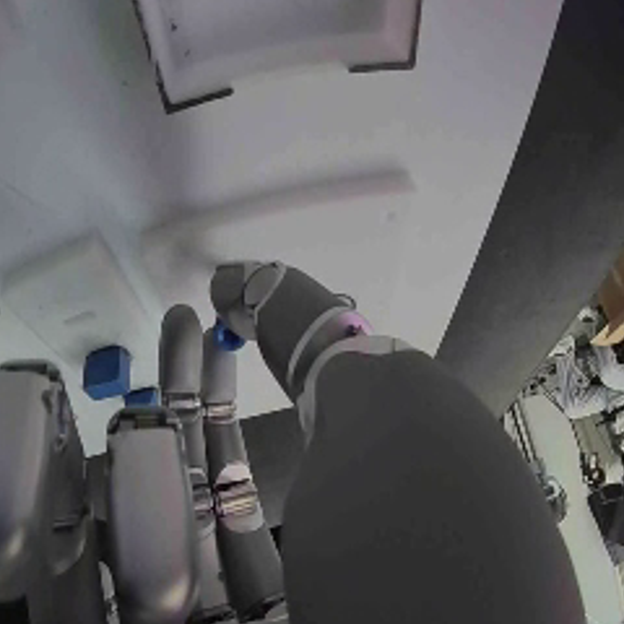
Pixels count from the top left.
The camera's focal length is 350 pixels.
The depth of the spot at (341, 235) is 147 mm.
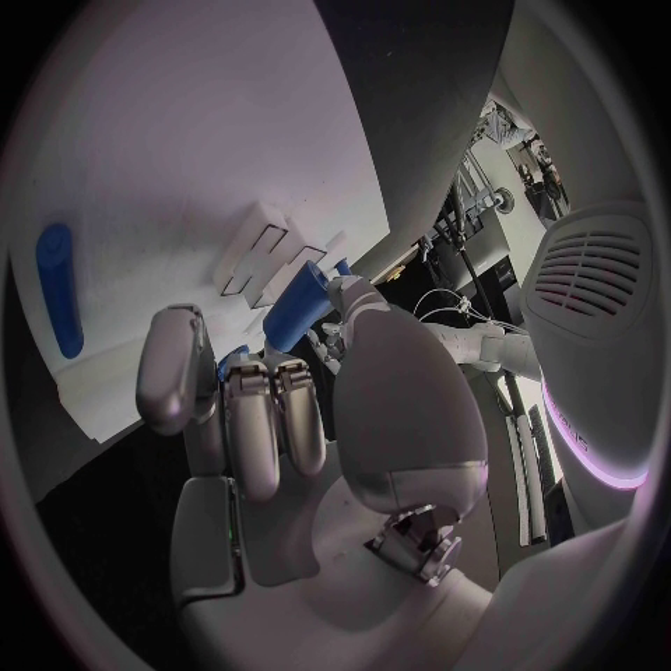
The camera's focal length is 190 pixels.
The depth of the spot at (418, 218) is 367 mm.
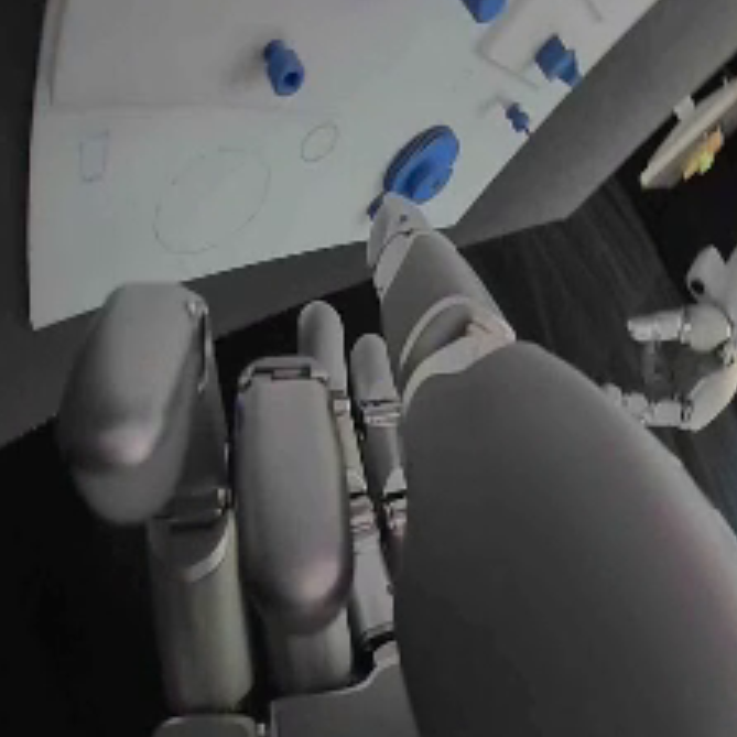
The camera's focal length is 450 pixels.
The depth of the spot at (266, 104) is 183 mm.
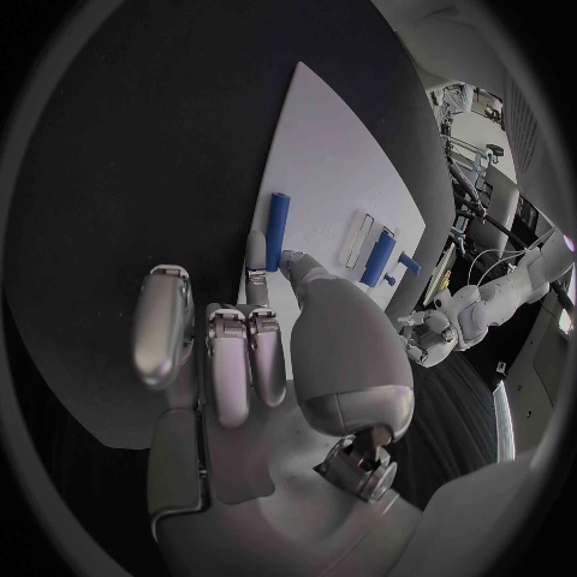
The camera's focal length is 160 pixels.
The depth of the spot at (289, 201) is 116 mm.
